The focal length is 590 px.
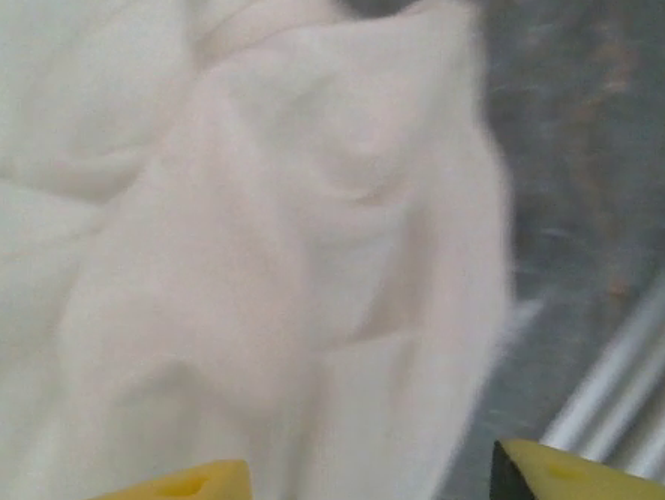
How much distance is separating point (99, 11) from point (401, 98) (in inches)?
3.44

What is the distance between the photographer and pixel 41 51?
0.159m

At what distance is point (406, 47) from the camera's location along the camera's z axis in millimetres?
162

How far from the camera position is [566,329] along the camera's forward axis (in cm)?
25.5

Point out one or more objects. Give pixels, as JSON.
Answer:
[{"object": "t-shirt", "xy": [264, 237]}]

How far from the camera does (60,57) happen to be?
15.8 centimetres

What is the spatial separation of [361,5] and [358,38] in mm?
106

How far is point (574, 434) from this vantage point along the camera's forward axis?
25.0 cm

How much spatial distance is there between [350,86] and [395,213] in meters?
0.039

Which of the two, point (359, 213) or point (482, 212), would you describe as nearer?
point (359, 213)

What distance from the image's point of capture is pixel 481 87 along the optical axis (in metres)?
0.259

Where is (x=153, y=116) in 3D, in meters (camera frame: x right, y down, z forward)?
(-0.046, -0.034, 0.155)

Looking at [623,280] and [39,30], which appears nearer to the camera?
[39,30]

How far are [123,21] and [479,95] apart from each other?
0.510ft

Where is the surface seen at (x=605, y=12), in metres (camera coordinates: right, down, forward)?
(0.131, -0.114, 0.275)

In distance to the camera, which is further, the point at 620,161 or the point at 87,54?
the point at 620,161

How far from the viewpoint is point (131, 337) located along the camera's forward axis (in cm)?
14.4

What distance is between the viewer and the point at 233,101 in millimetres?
139
